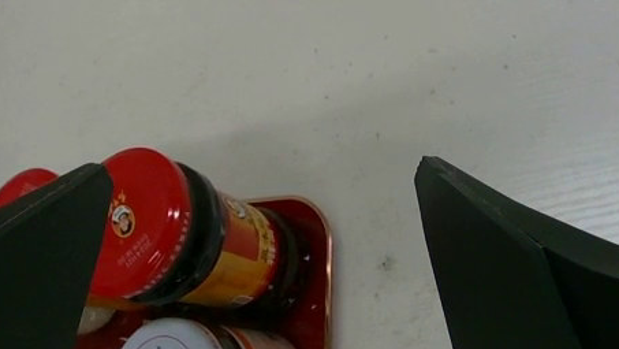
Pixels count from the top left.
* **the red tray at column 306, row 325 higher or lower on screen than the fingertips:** lower
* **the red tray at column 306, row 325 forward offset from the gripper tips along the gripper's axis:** 0.8 in
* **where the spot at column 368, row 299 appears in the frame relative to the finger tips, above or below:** below
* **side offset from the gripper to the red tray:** right 0.8 in
